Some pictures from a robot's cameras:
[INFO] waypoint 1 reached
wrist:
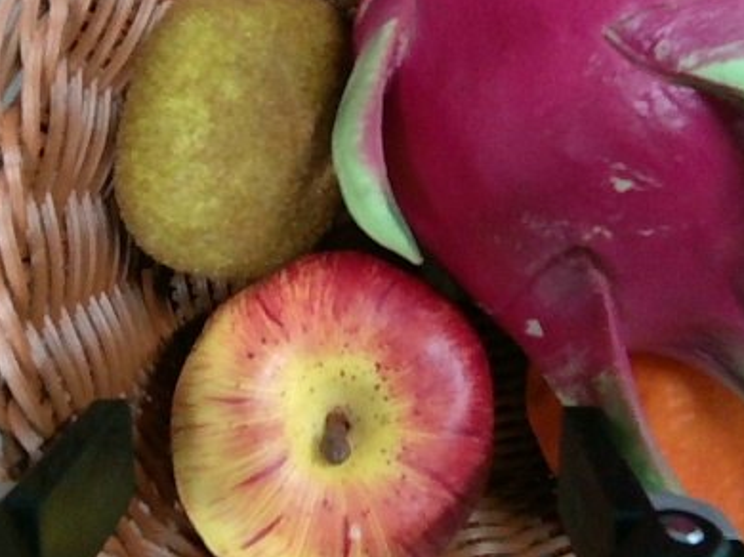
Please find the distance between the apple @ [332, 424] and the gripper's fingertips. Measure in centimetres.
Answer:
2.0 cm
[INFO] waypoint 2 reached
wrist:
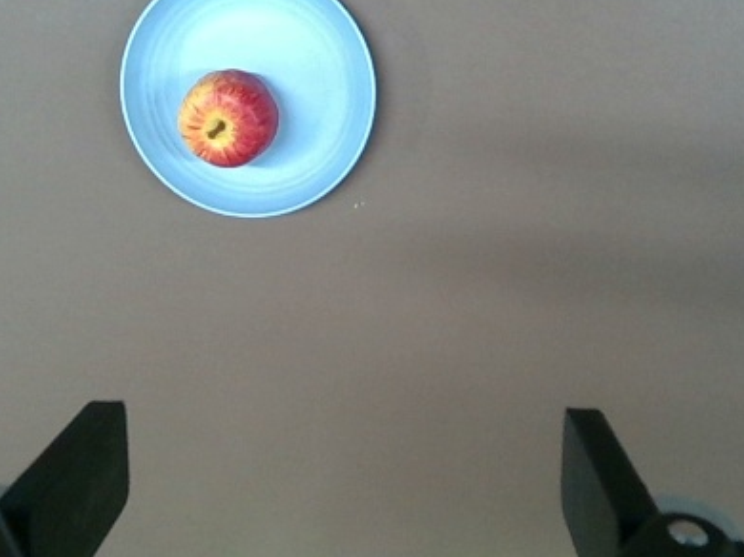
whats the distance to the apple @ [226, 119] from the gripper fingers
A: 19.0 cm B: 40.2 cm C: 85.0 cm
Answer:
B: 40.2 cm
